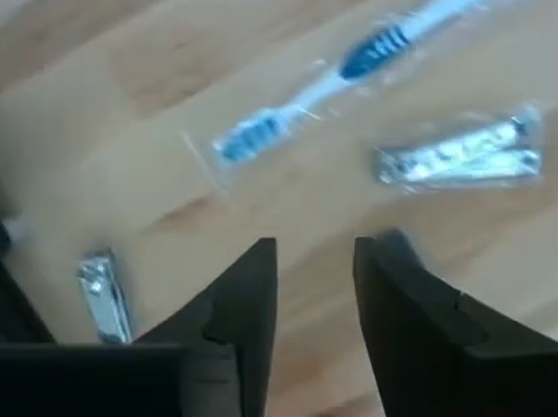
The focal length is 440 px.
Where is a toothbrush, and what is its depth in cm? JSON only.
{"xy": [262, 130], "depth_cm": 20.6}
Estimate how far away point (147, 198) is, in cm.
21.4
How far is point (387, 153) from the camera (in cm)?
20.7
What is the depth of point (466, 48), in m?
0.20
